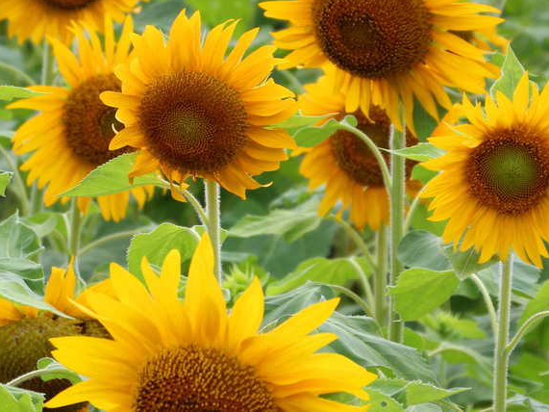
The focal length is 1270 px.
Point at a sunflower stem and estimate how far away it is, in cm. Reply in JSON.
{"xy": [397, 222], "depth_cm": 142.1}
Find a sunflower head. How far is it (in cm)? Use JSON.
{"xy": [202, 105], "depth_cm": 121.0}
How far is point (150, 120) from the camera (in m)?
1.21
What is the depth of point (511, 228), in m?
1.27
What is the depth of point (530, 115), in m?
1.22
